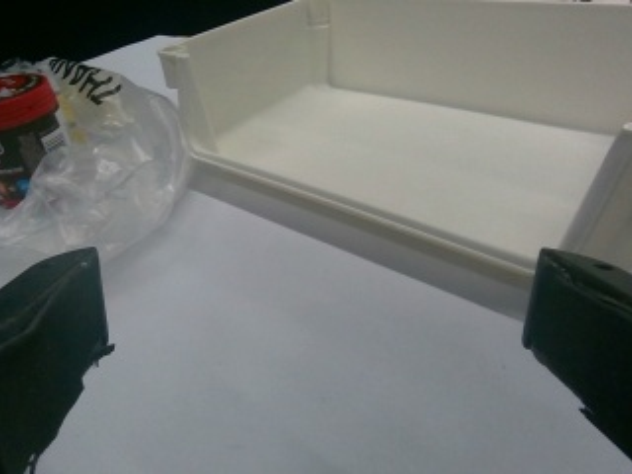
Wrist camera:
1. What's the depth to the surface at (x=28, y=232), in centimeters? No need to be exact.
The depth of the surface at (x=28, y=232) is 23cm.
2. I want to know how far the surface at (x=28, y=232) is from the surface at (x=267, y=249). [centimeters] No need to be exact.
Going straight from the surface at (x=28, y=232) to the surface at (x=267, y=249) covers 14cm.
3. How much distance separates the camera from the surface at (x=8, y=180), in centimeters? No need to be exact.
The range from the camera to the surface at (x=8, y=180) is 27cm.
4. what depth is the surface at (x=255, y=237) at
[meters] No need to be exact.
The distance from the camera to the surface at (x=255, y=237) is 0.25m.
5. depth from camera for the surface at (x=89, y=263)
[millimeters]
The estimated depth of the surface at (x=89, y=263) from the camera is 76mm.
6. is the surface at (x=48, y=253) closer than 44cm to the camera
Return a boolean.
true
